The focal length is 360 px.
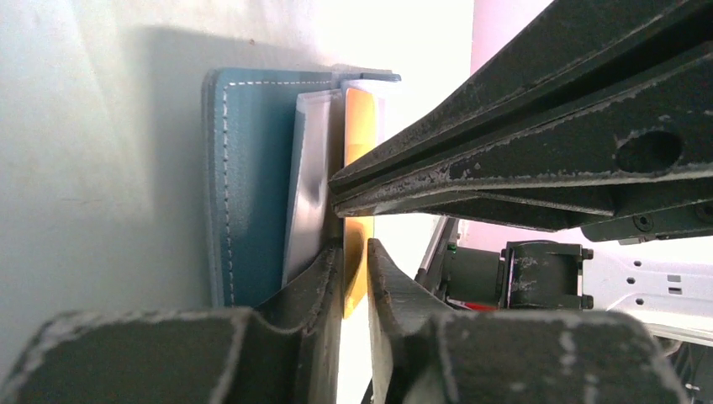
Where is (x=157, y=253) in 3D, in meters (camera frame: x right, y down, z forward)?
(-0.043, 0.011, 0.076)

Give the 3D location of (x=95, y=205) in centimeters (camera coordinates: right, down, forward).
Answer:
(-4.6, 0.0, 6.3)

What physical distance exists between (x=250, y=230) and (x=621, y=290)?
1.158 feet

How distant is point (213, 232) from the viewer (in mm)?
86

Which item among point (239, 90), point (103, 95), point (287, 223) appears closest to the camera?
point (103, 95)

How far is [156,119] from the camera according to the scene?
7.3 cm

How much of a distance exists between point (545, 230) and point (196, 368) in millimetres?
118

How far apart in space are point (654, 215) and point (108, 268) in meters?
0.133

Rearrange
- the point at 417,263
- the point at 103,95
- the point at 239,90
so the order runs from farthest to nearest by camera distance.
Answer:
the point at 417,263 → the point at 239,90 → the point at 103,95

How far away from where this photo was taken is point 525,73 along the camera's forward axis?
0.253 ft

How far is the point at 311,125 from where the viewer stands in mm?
108

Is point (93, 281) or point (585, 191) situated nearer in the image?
point (93, 281)

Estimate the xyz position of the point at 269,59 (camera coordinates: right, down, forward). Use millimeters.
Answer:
(-26, -41, 103)

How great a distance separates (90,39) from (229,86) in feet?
0.088

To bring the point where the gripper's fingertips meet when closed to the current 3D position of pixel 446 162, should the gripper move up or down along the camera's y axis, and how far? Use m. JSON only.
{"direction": "up", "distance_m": 0.028}

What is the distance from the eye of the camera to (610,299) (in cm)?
32.2

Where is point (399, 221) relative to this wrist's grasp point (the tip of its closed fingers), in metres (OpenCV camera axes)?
(0.031, -0.004, 0.111)

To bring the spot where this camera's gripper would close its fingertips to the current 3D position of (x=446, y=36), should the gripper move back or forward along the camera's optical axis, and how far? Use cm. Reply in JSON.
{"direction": "forward", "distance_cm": 19.6}

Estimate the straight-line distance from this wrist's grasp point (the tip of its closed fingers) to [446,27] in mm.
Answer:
286

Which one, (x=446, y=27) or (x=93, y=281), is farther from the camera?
(x=446, y=27)

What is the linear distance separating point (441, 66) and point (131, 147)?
31.8 centimetres

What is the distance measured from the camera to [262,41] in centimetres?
10.0

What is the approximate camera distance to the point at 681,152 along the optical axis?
2.36 inches

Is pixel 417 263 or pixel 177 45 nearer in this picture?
pixel 177 45

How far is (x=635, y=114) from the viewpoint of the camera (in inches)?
2.53

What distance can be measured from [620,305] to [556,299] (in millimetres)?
50

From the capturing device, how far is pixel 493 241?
71.4 centimetres
